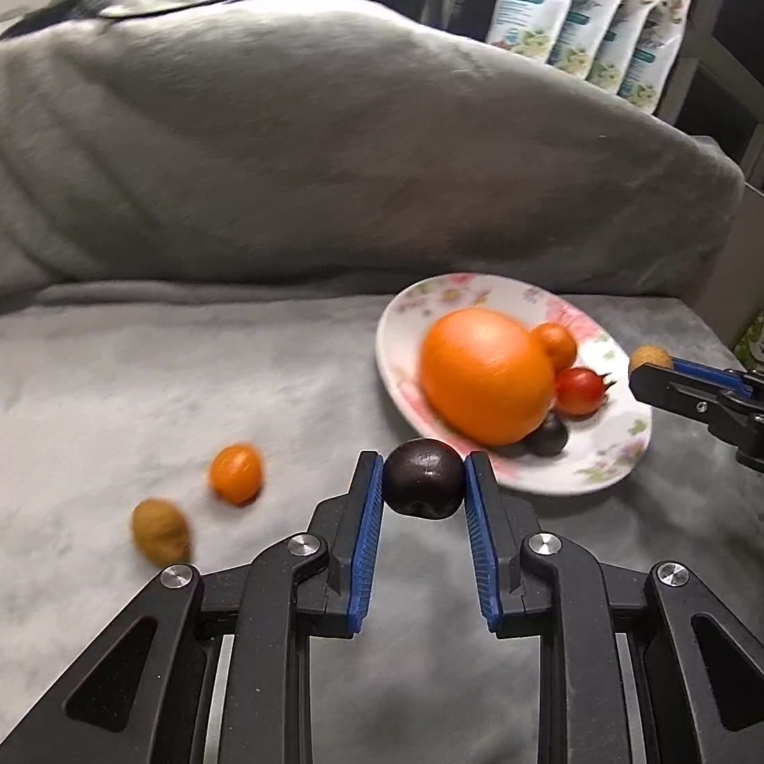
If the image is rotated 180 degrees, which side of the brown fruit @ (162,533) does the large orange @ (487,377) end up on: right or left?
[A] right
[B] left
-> [B]
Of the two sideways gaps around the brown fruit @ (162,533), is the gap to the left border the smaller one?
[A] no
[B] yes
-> [B]
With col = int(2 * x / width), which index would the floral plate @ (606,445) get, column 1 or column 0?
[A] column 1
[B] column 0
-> [A]
